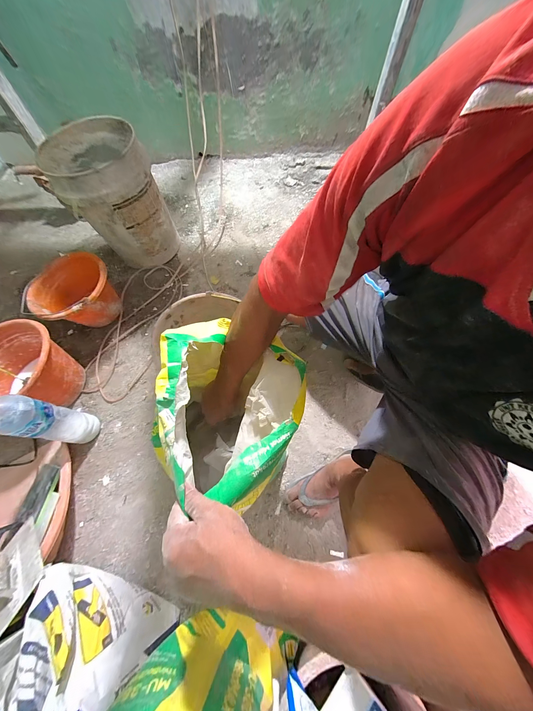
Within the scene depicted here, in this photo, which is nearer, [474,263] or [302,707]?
[474,263]

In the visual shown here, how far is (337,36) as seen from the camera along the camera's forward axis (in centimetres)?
82.1

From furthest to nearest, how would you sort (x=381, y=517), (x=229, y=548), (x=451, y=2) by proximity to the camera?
1. (x=451, y=2)
2. (x=381, y=517)
3. (x=229, y=548)

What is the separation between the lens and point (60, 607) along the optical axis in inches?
16.44

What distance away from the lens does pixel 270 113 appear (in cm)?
105.6

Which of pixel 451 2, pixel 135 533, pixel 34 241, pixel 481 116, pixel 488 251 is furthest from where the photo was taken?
pixel 34 241

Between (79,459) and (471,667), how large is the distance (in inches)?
34.97

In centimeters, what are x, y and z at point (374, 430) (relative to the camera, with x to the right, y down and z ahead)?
(21.0, 14.5, 45.3)

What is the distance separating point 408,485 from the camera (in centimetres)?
29.1

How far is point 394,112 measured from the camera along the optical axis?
161 millimetres

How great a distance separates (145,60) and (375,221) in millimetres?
1428

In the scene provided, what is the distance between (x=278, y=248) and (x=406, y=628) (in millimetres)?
371

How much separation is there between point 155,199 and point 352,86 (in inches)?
36.61

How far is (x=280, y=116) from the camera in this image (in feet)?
3.476

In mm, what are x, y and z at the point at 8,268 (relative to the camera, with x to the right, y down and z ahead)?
(-1105, -375, 1002)

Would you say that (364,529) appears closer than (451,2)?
Yes

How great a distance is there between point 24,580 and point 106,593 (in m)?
0.151

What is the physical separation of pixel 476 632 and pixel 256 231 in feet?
3.806

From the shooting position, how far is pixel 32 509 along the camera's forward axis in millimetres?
615

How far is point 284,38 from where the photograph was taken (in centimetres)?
85.0

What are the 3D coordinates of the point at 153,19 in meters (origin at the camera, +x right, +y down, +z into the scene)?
(-0.409, -1.210, 0.843)

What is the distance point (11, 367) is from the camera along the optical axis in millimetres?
745

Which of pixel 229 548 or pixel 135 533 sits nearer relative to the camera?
pixel 229 548
